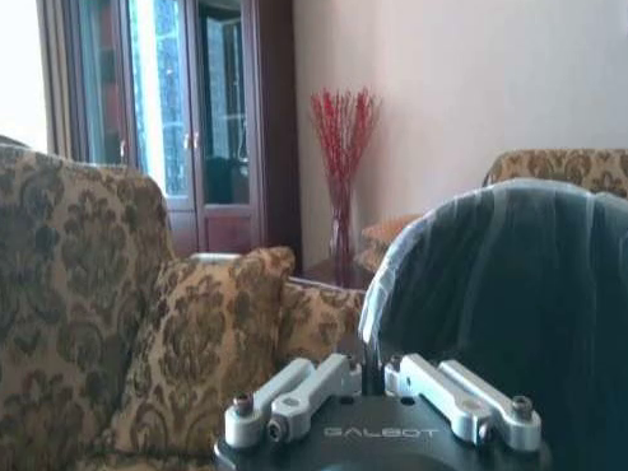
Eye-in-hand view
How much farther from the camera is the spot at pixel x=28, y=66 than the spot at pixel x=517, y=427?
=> 2.66 meters
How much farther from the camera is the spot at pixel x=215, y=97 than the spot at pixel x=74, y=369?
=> 1.36 meters
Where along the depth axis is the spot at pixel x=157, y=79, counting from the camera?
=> 2.55 meters
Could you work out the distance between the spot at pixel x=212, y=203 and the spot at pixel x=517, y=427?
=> 2.40 meters
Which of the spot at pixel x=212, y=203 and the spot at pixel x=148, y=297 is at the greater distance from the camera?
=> The spot at pixel x=212, y=203
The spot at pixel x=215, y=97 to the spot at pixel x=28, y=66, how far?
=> 1.37 meters
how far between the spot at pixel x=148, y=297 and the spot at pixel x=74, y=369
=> 0.24 meters
